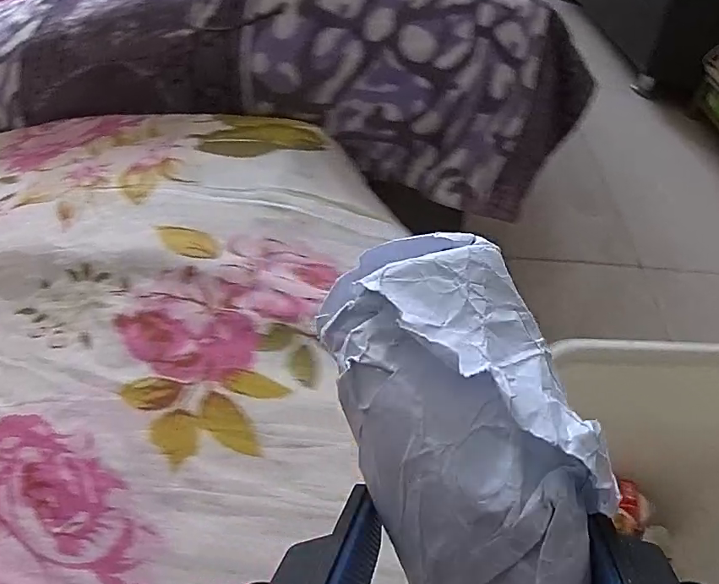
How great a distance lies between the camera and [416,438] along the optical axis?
3.69 inches

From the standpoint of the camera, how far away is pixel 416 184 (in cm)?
48.9

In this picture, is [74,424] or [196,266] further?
[196,266]

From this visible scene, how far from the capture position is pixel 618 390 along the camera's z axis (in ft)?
0.936

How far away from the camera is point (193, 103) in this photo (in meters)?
0.463

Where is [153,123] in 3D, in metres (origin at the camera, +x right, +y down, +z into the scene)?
(-0.190, -0.153, 0.427)

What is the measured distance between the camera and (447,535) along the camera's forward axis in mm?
88

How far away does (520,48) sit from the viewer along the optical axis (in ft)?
1.427

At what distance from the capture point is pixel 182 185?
1.185 feet

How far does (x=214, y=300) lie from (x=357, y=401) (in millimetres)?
213

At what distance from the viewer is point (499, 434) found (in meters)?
0.088

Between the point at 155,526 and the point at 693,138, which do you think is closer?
the point at 155,526

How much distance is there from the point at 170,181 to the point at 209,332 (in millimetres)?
144

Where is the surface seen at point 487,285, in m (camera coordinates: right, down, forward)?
(0.026, -0.002, 0.106)

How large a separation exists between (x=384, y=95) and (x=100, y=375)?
332mm

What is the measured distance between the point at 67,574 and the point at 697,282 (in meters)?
0.815

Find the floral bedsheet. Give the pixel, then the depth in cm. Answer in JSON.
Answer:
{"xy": [64, 421], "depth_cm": 24.9}

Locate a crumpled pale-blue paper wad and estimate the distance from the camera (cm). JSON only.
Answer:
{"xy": [470, 455], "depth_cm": 8.9}

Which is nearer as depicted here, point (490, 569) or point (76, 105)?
point (490, 569)
